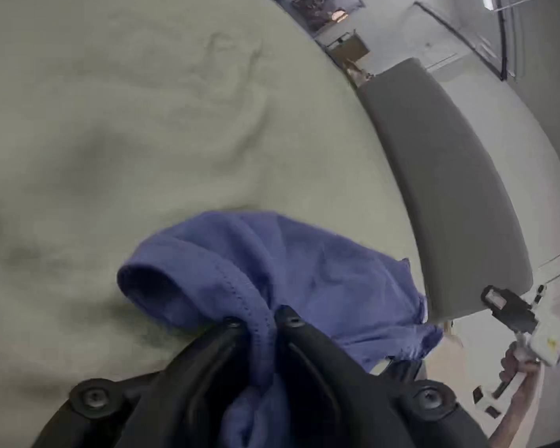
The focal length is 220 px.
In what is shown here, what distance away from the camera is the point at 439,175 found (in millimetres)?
880

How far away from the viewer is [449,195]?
83.2 centimetres

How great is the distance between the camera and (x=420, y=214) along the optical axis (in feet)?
3.004

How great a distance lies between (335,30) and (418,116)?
6.915m

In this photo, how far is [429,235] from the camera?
2.845 feet

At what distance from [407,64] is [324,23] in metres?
6.593

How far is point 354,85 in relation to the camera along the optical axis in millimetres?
3924

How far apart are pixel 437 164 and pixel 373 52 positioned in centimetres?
786.9

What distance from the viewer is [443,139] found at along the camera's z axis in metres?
0.883

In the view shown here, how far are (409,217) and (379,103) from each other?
2.437 feet

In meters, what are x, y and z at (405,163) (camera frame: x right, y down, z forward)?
(0.647, -0.299, 1.011)

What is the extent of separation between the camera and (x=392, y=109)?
1.108 meters

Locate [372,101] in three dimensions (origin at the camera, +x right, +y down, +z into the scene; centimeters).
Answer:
(60.4, -76.0, 121.0)

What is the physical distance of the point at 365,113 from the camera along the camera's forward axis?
1.194m

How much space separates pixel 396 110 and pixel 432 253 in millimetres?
822

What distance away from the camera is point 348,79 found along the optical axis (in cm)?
393.2

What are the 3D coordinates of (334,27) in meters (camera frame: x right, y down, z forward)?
(1.860, -6.024, 5.056)

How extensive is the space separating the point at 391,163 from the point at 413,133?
0.210 m
